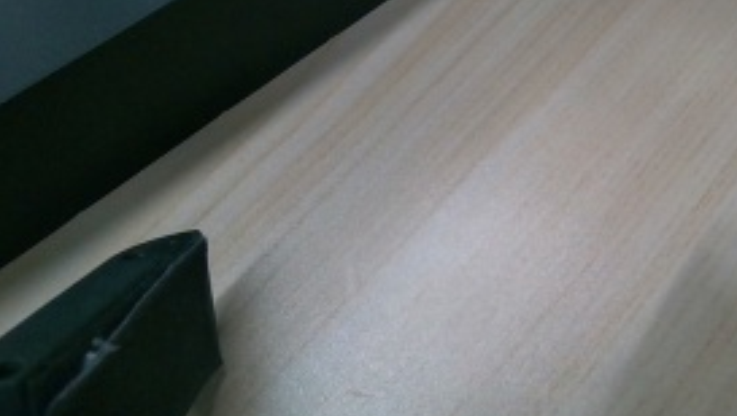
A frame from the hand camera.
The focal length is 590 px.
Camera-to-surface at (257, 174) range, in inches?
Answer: 4.5 inches or so.
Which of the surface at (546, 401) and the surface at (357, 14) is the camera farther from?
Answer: The surface at (357, 14), I'd say.
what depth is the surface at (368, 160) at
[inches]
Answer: Maybe 4.5 inches.
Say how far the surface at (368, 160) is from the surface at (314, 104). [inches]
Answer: It's about 0.7 inches.
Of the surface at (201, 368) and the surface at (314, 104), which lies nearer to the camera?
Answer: That's the surface at (201, 368).
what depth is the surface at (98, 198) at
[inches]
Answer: 4.5 inches, roughly.
